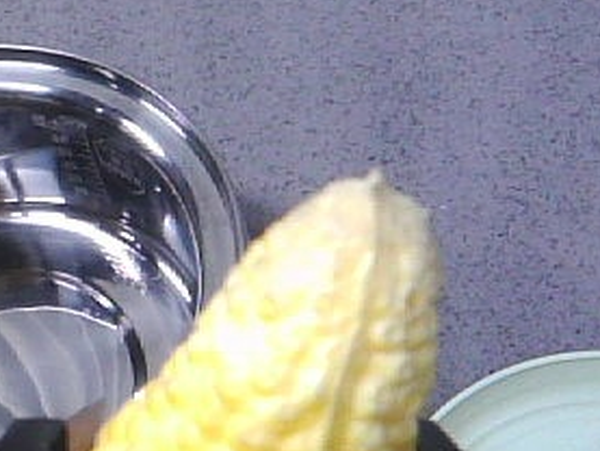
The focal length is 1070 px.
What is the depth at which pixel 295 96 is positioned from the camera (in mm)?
596

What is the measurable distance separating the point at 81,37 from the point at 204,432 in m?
0.563

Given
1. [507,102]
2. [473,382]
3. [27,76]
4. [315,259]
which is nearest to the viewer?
[315,259]

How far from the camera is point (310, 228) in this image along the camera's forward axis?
10.6cm

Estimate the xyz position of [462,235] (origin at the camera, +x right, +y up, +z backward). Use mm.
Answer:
(79, -5, -531)

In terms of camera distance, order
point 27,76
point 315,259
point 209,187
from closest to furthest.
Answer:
point 315,259 → point 209,187 → point 27,76

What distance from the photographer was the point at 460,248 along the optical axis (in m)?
0.527

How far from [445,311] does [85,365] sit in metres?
0.168

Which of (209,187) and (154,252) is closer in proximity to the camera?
(209,187)

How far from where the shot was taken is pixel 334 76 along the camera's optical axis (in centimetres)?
60.2

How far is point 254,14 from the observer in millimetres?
636

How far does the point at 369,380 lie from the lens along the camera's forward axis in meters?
0.099

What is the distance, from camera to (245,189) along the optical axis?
560 millimetres

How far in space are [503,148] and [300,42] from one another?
137 millimetres

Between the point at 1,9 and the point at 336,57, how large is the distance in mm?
212

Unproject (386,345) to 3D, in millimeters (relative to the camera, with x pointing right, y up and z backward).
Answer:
(8, -11, -99)

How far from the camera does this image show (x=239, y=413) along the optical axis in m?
0.098

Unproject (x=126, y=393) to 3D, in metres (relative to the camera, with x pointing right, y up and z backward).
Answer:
(-0.075, -0.073, -0.460)

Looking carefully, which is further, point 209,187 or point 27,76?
point 27,76

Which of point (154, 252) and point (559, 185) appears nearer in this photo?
point (154, 252)

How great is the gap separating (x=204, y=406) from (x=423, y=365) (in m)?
0.021

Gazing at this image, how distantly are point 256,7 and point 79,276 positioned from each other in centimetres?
23.3

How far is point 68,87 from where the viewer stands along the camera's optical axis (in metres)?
0.439
